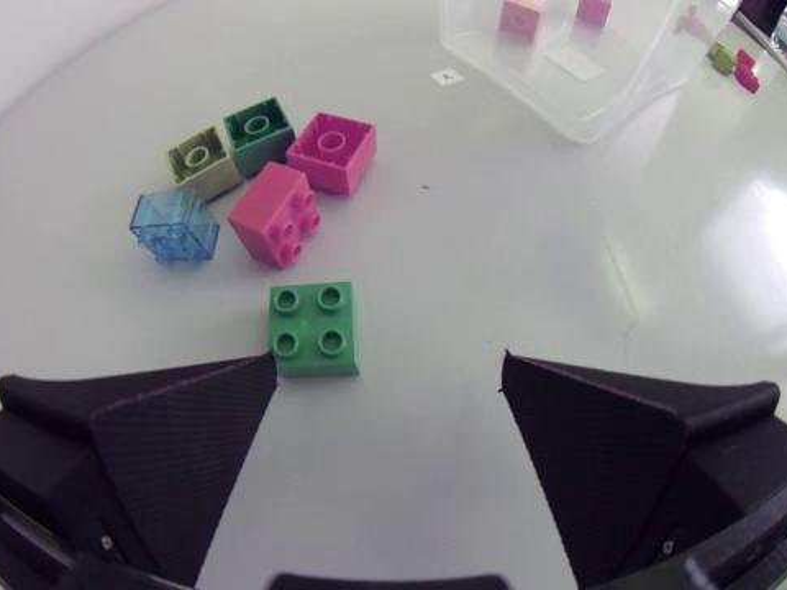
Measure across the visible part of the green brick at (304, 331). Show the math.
Actual size ≈ 3.1 cm
Edge pixels: (268, 334), (353, 328)
Size in pixels = √((353 - 268)² + (334 - 328)²) = 85 px
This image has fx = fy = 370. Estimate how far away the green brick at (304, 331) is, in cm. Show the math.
Distance from the camera = focal length × actual size / size in pixels = 370 × 3.1 / 85 = 13.5 cm
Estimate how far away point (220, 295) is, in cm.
15.3
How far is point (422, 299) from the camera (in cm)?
15.2
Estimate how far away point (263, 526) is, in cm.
11.1
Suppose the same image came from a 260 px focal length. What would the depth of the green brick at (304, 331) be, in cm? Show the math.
Distance from the camera = focal length × actual size / size in pixels = 260 × 3.1 / 85 = 9.5 cm
